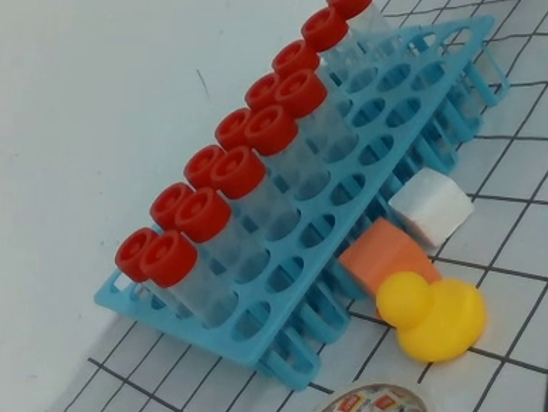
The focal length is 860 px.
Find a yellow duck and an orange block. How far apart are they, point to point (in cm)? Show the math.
Yellow duck: pixel (437, 318), depth ≈ 42.2 cm
Orange block: pixel (385, 252), depth ≈ 46.1 cm
Offset across the image ≈ 3.5 cm
Depth offset = 46.1 − 42.2 = 3.9 cm
Straight-line distance = √(offset across the image² + depth offset²) = √(3.5² + 3.9²) = 5.2 cm
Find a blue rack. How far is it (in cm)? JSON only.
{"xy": [416, 107], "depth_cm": 54.0}
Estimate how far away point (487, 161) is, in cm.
52.9
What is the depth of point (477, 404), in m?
0.400
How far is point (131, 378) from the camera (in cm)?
59.8
